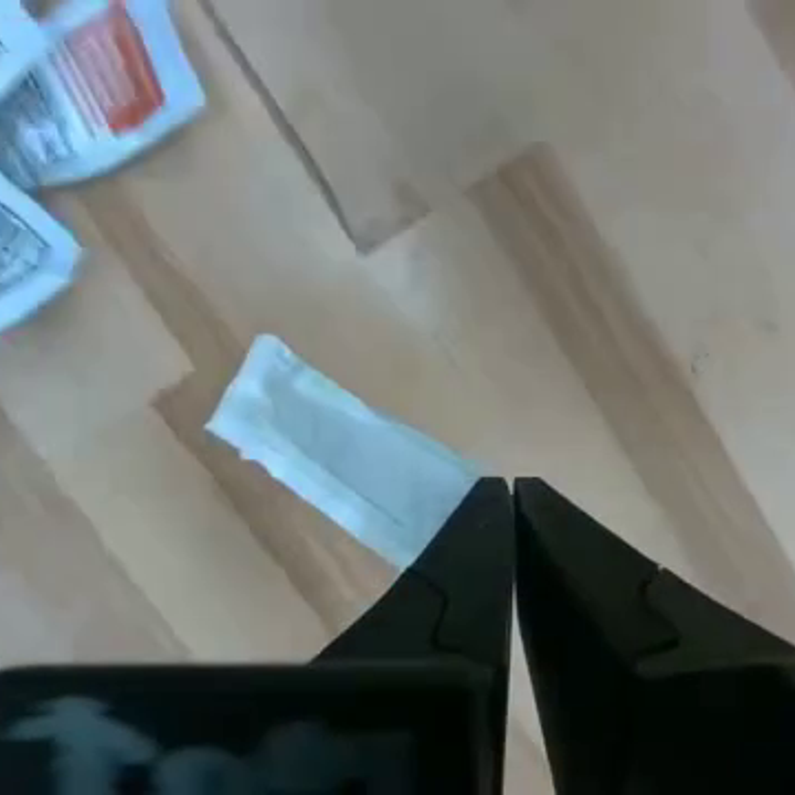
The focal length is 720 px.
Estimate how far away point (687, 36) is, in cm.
13.5
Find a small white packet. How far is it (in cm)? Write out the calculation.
Position in the image: (111, 96)
Opposite edges: (58, 47), (125, 159)
Size in the image = √((125 − 58)² + (159 − 47)²) = 131 px
Real size ≈ 2.4 cm
Depth = focal length × real size / size in the image = 720 × 2.4 / 131 = 13.2 cm
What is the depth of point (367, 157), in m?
0.14
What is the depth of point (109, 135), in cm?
14.3
